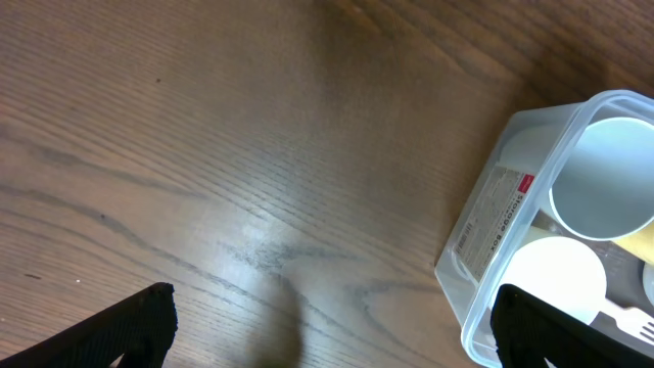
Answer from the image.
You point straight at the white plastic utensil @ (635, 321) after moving 0.287 m right and 0.179 m down.
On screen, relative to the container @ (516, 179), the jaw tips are lower.
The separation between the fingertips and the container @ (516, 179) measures 0.183 m.
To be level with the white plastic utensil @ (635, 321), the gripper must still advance 0.151 m.
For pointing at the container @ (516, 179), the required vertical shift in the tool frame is down.
